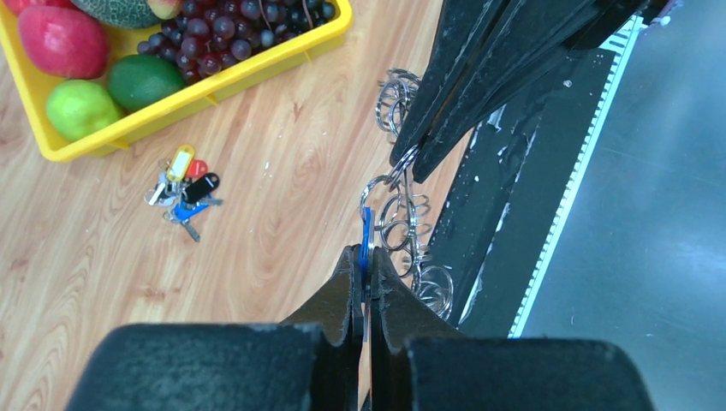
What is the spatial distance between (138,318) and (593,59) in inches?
24.31

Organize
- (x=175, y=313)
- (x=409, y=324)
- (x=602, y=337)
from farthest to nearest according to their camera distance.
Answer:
1. (x=175, y=313)
2. (x=602, y=337)
3. (x=409, y=324)

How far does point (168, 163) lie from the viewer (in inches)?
17.61

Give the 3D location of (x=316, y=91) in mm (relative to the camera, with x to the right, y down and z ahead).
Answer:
(-64, -142, 445)

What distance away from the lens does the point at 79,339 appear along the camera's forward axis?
45.0cm

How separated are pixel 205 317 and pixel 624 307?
0.478 metres

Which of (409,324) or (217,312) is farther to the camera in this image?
(217,312)

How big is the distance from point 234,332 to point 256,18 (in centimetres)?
40.3

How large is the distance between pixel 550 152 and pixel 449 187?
119 millimetres

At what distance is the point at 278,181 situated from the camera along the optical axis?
0.442 metres

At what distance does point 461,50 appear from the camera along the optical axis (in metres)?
0.105

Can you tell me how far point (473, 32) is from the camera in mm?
102

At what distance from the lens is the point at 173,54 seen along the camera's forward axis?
418 millimetres

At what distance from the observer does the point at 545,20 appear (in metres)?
0.095

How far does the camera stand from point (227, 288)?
0.439 metres

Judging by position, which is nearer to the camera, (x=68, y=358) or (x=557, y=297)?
(x=557, y=297)

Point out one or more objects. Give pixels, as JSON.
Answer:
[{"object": "blue-headed key", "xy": [366, 226]}]

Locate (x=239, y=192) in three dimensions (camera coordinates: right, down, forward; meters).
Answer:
(-0.157, -0.020, 0.445)
